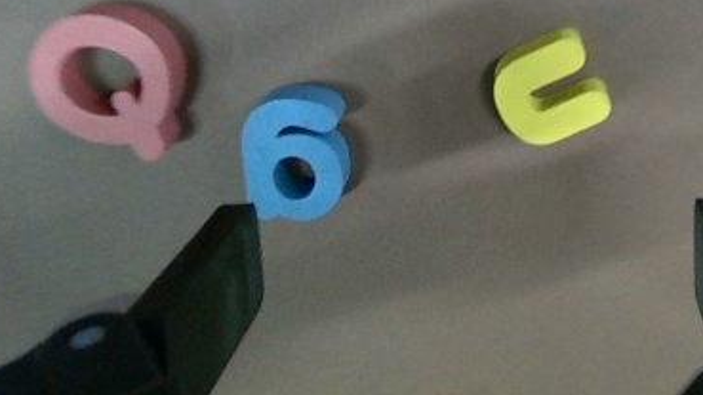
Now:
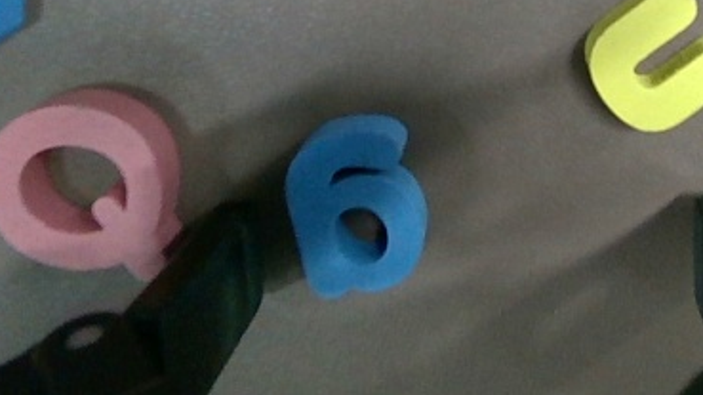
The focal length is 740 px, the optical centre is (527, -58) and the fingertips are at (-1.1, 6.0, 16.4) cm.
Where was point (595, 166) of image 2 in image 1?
[484, 161]
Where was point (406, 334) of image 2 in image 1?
[319, 254]
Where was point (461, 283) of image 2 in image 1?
[368, 223]
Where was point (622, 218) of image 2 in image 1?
[498, 202]
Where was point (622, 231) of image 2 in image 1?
[496, 212]
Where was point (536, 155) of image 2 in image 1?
[441, 141]
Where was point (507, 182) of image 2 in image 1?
[415, 157]
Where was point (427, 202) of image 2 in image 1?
[351, 161]
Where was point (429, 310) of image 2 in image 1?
[339, 239]
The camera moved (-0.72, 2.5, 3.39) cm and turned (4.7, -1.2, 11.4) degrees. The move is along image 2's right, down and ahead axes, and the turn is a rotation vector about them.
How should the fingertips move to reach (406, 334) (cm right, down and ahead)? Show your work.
Match in image 1: (319, 254)
Lens distortion: small
With the camera's turn undone = (319, 254) rotated by (-4.7, 1.2, -11.4) degrees = (401, 362)
Disparity in y = 362 − 334 = 28 px
Pixels from centre = 362 − (-58) = 420 px
Depth = (focal length × move down − pixels from centre × move ahead) ÷ disparity = (740 × 2.5 − 420 × 3.39) ÷ 28 = (1850 − 1423.8) ÷ 28 = 426.2 ÷ 28 = 15.2 cm
Right of the camera = (x − centre x) × depth ÷ focal length = (406 − 527) × 15.2 ÷ 740 = -2.5 cm
Down from the camera = (y − centre y) × depth ÷ focal length = (334 − (-58)) × 15.2 ÷ 740 = 8.1 cm
From the fingertips = (right, down, depth) − fingertips = (-2.5, 8.1, 15.2) − (-1.1, 6.0, 16.4) = (-1.4, 2.1, -1.2) cm
Would closing now pinch that exact spot? no
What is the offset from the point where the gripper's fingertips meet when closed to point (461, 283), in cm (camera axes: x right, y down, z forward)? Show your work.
Match in image 1: (368, 223)
Lens distortion: small
With the camera's turn undone = (368, 223) rotated by (-4.7, 1.2, -11.4) degrees = (445, 319)
Disparity in y = 319 − 283 = 36 px
Pixels from centre = 319 − (-58) = 377 px
Depth = (focal length × move down − pixels from centre × move ahead) ÷ disparity = (740 × 2.5 − 377 × 3.39) ÷ 36 = (1850 − 1278.03) ÷ 36 = 571.97 ÷ 36 = 15.9 cm
Right of the camera = (x − centre x) × depth ÷ focal length = (461 − 527) × 15.9 ÷ 740 = -1.4 cm
Down from the camera = (y − centre y) × depth ÷ focal length = (283 − (-58)) × 15.9 ÷ 740 = 7.3 cm
From the fingertips = (right, down, depth) − fingertips = (-1.4, 7.3, 15.9) − (-1.1, 6.0, 16.4) = (-0.3, 1.3, -0.5) cm
Would closing now pinch that exact spot? maybe
